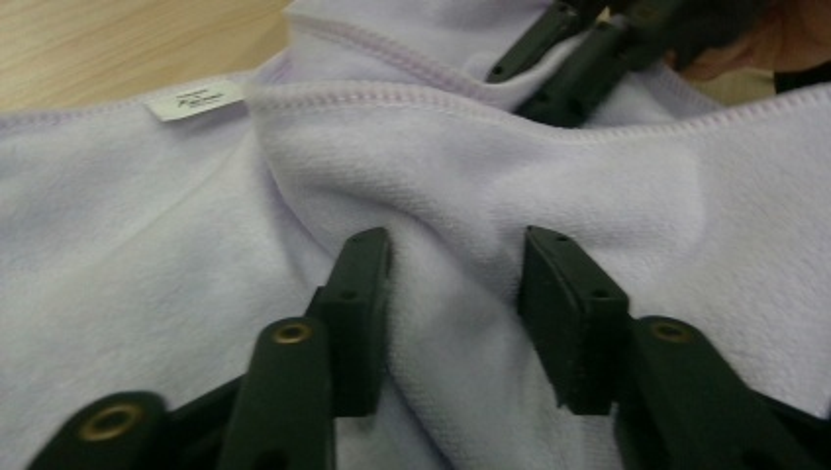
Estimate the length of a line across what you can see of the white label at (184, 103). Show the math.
Real span ~ 2.8 cm
Edge pixels: (154, 112), (237, 89)
Span in the image = sqrt((237 - 154)**2 + (112 - 89)**2) = 86 px
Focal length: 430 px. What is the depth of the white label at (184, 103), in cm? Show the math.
Distance from the camera = focal length * real span / span in the image = 430 * 2.8 / 86 = 14.0 cm
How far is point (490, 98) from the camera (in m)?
0.126
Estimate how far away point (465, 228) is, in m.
0.096
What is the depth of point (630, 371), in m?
0.066
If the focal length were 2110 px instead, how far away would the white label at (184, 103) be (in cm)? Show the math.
Distance from the camera = focal length * real span / span in the image = 2110 * 2.8 / 86 = 68.7 cm
